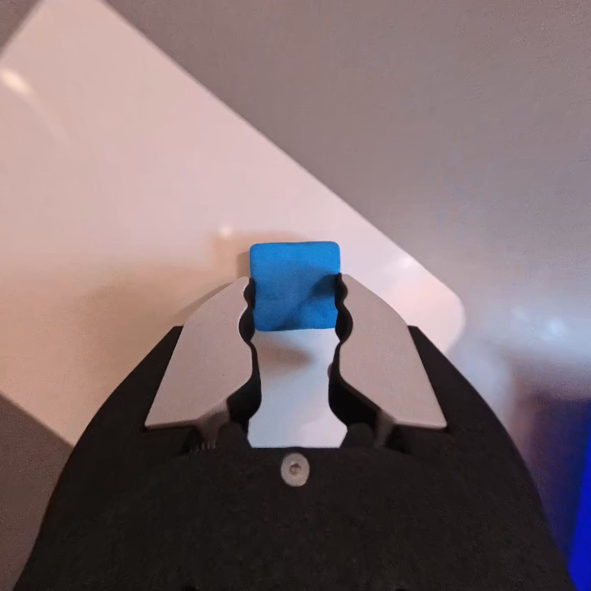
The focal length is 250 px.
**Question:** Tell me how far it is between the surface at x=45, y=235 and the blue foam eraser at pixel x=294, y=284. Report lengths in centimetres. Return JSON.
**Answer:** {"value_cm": 15.9}

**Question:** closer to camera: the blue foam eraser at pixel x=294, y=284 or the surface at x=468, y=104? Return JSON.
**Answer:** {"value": "blue foam eraser at pixel x=294, y=284"}

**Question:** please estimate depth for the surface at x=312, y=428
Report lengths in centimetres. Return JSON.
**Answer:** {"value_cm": 16.3}

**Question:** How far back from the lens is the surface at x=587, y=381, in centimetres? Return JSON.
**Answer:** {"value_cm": 16.8}

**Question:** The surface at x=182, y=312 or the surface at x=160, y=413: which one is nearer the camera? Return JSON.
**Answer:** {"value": "surface at x=160, y=413"}

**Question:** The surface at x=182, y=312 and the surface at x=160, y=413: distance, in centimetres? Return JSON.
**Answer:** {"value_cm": 10.3}

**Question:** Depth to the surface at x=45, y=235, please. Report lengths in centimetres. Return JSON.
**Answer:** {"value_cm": 15.4}

